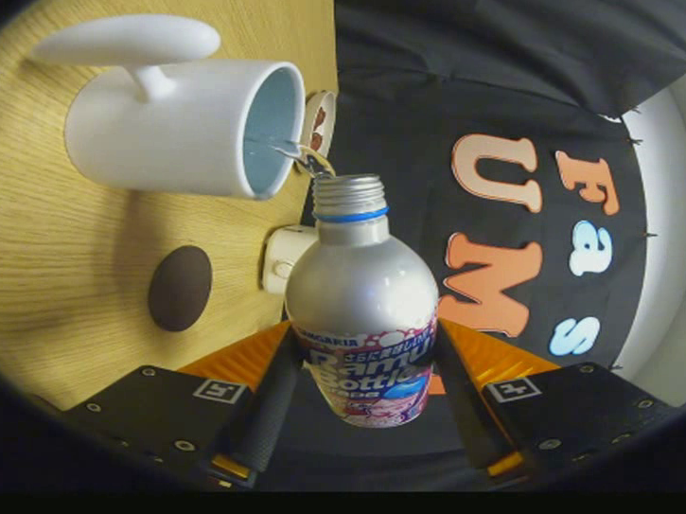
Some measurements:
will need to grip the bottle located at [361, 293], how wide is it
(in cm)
5.9 centimeters

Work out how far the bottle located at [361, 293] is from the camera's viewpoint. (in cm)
10.3 centimeters

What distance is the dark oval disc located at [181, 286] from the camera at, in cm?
22.6 centimeters

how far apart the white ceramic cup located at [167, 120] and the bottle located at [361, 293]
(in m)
0.095 meters

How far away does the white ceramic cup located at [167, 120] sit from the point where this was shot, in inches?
3.4 inches

